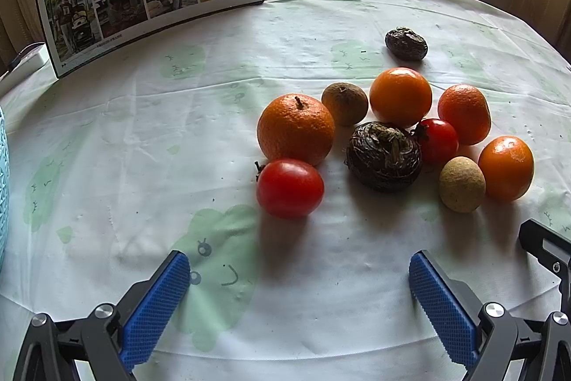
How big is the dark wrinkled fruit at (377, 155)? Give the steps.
Actual size ≈ 3.8 cm
Endpoints: (347, 145), (420, 169)
Size in pixels = √((420 − 347)² + (169 − 145)²) = 77 px
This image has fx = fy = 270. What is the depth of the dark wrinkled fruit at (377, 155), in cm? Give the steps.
Depth = focal length × actual size ÷ size in pixels = 270 × 3.8 ÷ 77 = 13.3 cm
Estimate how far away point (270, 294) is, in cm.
10.6
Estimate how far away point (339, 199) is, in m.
0.131
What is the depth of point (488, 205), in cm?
12.7
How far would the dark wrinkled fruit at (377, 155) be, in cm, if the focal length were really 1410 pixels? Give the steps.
Depth = focal length × actual size ÷ size in pixels = 1410 × 3.8 ÷ 77 = 69.6 cm
